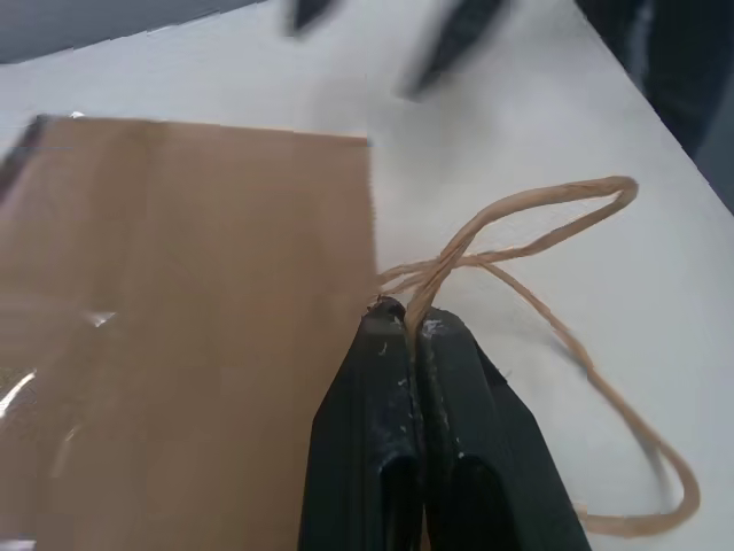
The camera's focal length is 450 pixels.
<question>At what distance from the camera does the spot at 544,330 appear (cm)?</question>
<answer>18.3 centimeters</answer>
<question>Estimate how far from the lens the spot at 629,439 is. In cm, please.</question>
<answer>15.7 centimeters</answer>
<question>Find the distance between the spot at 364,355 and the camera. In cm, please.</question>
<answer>7.2 centimeters</answer>
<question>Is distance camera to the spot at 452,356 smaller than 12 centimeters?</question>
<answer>Yes</answer>
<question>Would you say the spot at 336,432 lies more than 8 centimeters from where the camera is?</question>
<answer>No</answer>
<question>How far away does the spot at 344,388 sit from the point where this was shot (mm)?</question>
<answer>68 millimeters</answer>
